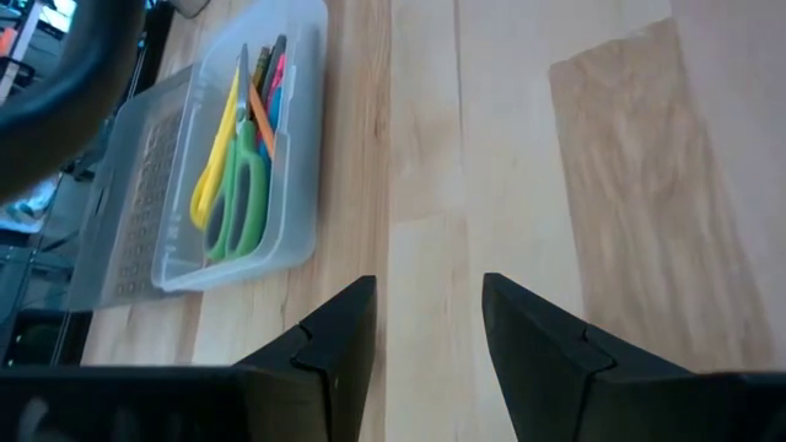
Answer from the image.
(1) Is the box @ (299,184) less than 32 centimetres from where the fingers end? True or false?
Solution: true
